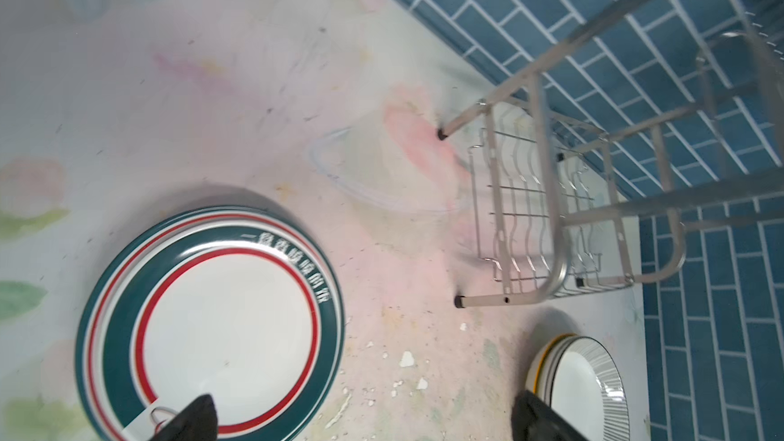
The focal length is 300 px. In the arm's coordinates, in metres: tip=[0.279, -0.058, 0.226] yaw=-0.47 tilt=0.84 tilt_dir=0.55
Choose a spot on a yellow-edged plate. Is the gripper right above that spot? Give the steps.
Yellow-edged plate: pixel (536, 369)
Spot straight below the gripper: (247, 332)
Offset right in the image ≈ 0.374 m
Offset up in the image ≈ -0.062 m
Image right, in the arm's axes = (cos(yaw), sin(yaw)) = (cos(-0.47), sin(-0.47)) = (0.892, -0.453)
Image up, in the arm's axes = (-sin(yaw), cos(yaw)) = (0.453, 0.892)
Move = offset right × image right + offset up × image up = 0.374 × (0.892, -0.453) + (-0.062) × (0.453, 0.892) = (0.306, -0.225) m
New position = tip + move = (0.279, -0.058) + (0.306, -0.225) = (0.585, -0.283) m
Length of the move = √(0.306² + (-0.225)²) = 0.380 m
Lined up (within 0.02 m)? 0.380 ≥ 0.02, so no
